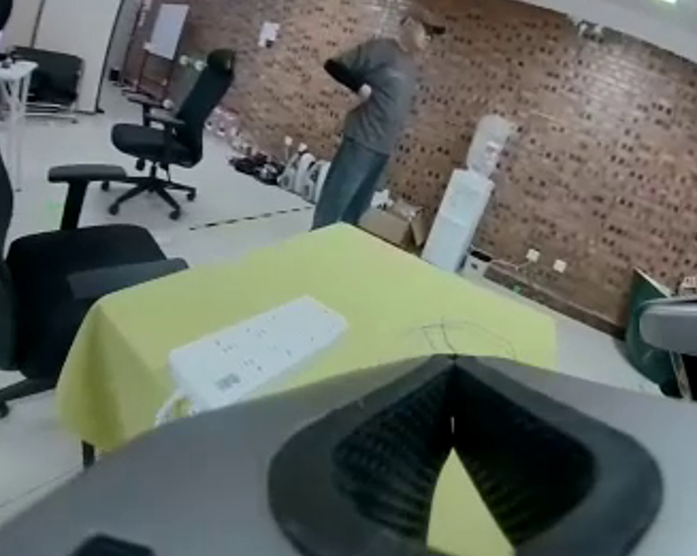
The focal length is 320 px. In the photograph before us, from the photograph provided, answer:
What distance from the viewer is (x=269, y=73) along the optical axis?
351.5cm

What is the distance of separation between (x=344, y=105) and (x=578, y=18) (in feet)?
7.940

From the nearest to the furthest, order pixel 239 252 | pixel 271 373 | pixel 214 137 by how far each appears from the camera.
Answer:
1. pixel 271 373
2. pixel 239 252
3. pixel 214 137

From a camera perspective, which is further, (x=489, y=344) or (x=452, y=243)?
(x=452, y=243)

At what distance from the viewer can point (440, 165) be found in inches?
105.27

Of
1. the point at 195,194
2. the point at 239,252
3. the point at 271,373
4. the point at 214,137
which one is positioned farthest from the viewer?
the point at 214,137

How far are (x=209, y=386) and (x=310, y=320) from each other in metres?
0.164

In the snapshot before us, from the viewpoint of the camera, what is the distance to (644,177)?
1.717m

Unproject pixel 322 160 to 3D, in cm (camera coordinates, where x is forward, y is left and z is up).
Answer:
(318.6, 29.6, 116.7)

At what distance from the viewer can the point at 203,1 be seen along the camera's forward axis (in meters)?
3.930

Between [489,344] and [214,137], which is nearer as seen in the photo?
[489,344]

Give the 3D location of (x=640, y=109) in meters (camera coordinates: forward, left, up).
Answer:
(1.566, -2.217, 1.239)

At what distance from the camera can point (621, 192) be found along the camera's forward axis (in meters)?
1.865

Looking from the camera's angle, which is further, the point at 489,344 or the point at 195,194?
the point at 195,194

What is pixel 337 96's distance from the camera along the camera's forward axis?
3079 millimetres

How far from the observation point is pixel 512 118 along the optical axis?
2187 mm

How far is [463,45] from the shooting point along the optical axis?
2219 millimetres

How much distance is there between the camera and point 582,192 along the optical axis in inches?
80.55

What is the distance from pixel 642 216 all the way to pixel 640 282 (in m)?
0.605

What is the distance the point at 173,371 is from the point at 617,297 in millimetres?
2969

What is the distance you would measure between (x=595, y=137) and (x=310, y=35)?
3.223 meters

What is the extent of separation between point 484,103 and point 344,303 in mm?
2547

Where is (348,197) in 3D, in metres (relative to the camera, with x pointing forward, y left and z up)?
(1.943, 0.012, 0.486)
